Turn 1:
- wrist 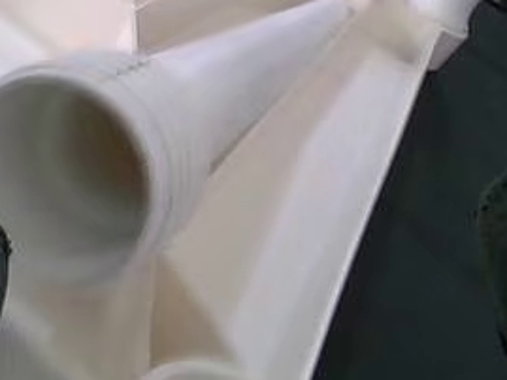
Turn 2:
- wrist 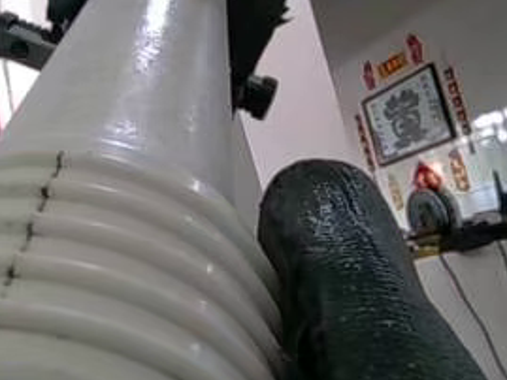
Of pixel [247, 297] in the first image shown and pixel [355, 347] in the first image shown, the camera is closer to pixel [247, 297] in the first image shown.
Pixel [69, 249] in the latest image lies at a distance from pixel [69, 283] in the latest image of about 0.003 m.
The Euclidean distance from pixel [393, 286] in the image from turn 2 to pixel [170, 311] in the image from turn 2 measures 0.020 m.
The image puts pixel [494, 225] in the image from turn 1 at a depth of 0.097 m.
